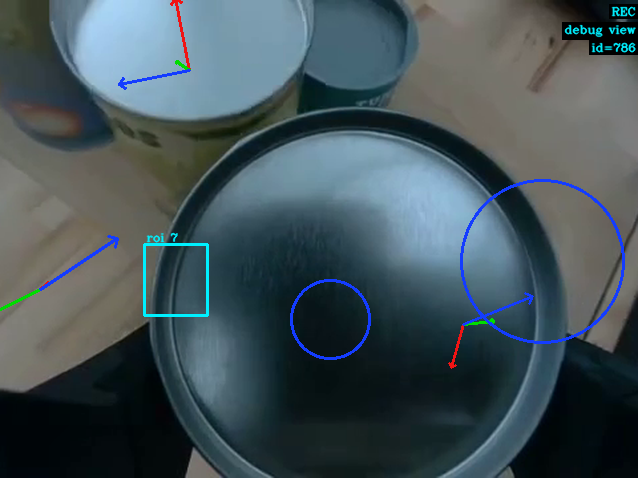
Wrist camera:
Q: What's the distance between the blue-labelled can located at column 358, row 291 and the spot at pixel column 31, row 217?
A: about 345 mm
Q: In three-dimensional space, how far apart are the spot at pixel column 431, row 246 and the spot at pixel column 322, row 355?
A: about 27 mm
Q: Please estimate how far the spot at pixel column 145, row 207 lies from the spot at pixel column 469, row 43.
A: about 383 mm
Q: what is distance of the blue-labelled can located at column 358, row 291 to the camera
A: about 75 mm
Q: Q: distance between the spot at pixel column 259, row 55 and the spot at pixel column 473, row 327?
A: about 86 mm
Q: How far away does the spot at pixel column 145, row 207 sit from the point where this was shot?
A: about 196 mm
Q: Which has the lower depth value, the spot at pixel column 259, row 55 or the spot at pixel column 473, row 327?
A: the spot at pixel column 473, row 327
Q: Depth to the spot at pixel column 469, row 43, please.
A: about 438 mm
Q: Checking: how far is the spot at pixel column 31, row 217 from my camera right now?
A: about 329 mm
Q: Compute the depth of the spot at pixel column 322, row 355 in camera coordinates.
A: about 73 mm
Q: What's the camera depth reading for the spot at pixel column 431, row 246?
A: about 77 mm
